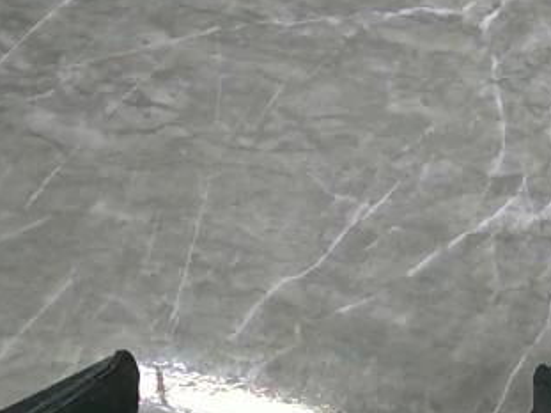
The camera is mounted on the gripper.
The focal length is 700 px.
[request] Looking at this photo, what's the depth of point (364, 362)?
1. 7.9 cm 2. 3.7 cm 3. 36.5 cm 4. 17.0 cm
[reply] 3.
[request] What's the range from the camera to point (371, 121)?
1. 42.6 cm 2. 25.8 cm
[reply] 1.
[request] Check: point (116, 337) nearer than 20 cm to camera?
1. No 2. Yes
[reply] 1.
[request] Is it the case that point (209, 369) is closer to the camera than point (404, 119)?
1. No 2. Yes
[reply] 2.
